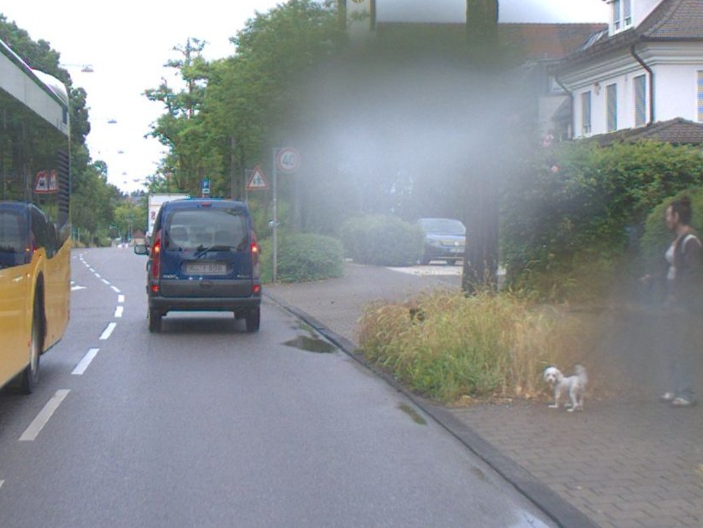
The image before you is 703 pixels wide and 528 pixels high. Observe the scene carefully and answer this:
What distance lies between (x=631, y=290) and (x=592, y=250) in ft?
3.10

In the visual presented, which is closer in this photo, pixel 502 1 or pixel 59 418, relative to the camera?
pixel 59 418

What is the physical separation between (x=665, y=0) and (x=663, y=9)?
0.68 meters

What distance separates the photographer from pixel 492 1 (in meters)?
14.6

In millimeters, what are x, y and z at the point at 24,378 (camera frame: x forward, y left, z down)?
(11891, 2836, 948)

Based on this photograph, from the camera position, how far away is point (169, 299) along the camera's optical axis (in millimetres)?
18840

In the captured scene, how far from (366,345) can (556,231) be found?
9871 mm

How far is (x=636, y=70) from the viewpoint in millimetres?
41044

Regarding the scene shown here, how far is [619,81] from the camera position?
4266 cm

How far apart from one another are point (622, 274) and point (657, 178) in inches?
70.0

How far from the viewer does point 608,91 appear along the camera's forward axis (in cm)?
4390

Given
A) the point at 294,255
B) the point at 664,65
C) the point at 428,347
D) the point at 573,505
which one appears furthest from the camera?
the point at 664,65

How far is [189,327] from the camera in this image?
67.1 feet

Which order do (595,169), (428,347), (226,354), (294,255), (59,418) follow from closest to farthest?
(59,418) < (428,347) < (226,354) < (595,169) < (294,255)

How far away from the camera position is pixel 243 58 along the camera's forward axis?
40624mm

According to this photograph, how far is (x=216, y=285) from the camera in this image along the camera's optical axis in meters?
18.9

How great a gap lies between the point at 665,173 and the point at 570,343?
14.1 meters

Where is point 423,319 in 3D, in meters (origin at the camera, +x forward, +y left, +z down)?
(13.91, -0.71, 0.52)

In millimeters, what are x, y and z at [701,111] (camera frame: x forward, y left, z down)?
(39661, -9888, -4107)

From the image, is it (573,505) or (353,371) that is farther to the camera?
(353,371)

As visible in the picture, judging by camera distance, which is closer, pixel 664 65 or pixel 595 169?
pixel 595 169

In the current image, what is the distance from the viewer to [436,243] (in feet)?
139

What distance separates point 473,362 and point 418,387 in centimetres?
64
